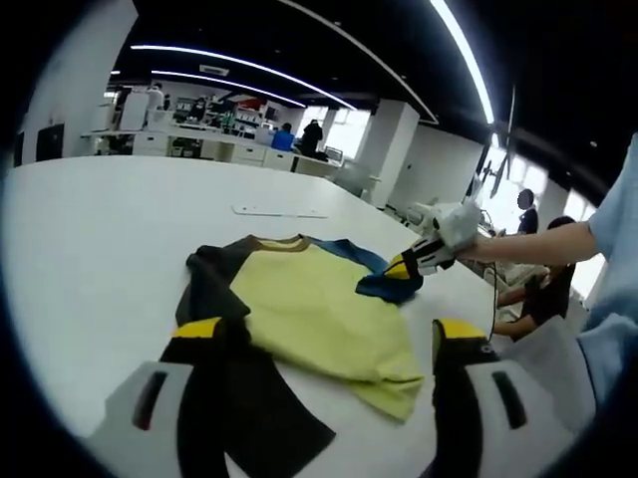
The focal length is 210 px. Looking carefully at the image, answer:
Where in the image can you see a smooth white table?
(110, 229)

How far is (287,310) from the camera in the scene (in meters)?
0.248

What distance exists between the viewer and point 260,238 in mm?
394

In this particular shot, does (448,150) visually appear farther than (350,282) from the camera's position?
Yes

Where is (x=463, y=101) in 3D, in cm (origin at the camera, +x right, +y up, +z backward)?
(242.2, 238.6, -259.9)

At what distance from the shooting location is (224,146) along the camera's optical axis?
2.239 m

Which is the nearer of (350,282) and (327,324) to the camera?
(327,324)

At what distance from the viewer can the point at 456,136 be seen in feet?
12.724

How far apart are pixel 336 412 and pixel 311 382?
42mm

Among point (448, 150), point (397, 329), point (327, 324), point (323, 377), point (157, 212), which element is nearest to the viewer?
point (323, 377)

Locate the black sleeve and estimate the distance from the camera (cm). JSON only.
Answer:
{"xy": [249, 398], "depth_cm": 13.5}

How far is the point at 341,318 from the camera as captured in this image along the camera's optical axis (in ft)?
0.870

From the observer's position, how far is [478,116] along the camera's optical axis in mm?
2770

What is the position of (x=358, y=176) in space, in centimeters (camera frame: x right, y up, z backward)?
(44.8, 84.0, -296.6)

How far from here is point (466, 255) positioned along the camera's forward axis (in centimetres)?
29.9

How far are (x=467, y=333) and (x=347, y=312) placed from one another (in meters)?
0.215

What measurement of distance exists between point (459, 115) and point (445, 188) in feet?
5.753

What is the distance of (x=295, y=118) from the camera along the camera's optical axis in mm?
6046

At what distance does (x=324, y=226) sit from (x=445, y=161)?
4829mm
